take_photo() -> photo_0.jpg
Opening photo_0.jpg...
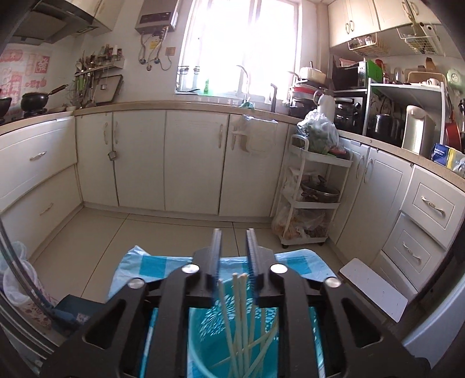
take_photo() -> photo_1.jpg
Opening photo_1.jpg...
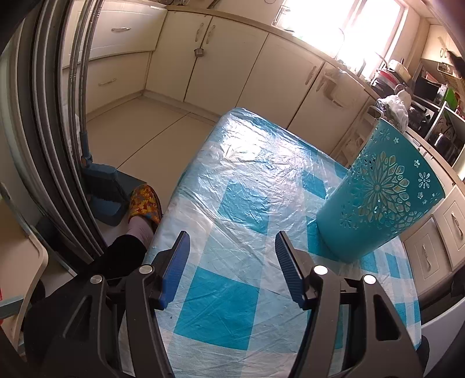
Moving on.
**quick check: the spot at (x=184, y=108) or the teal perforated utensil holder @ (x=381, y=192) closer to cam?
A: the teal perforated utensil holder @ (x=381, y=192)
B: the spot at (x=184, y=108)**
A

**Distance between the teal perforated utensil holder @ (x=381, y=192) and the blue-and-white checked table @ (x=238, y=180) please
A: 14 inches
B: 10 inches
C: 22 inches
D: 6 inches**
D

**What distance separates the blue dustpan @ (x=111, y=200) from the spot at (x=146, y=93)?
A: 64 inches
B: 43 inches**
B

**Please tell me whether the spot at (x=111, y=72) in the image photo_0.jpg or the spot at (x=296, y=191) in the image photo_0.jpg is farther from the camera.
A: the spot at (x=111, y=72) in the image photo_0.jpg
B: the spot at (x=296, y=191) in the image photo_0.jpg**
A

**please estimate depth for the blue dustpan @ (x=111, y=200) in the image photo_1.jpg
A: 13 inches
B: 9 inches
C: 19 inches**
C

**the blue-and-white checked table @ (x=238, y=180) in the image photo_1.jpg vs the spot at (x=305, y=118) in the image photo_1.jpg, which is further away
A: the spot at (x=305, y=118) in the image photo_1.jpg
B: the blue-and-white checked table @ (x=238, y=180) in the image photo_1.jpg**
A

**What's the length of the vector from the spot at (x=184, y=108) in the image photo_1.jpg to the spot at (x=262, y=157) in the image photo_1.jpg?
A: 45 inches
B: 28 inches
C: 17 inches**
A

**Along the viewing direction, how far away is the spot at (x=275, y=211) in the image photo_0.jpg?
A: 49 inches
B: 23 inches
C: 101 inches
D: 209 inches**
A

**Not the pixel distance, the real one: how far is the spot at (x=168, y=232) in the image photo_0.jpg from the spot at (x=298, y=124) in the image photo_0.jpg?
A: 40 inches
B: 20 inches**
A

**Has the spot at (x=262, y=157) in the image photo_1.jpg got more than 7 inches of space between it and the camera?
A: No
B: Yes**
B

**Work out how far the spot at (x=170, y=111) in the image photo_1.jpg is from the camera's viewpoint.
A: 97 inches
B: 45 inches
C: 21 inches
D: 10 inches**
B

